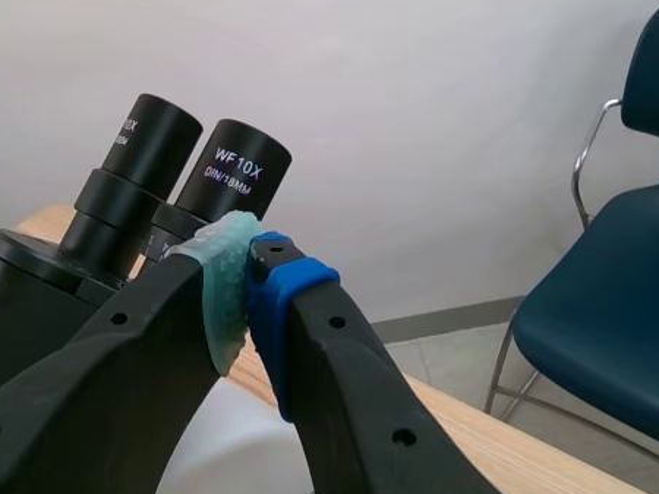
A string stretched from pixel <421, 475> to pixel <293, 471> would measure twenty-three centimetres.
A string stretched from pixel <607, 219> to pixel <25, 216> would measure one hundred fourteen centimetres.
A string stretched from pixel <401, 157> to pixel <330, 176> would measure fifteen centimetres.
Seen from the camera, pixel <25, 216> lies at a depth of one hundred sixteen centimetres.
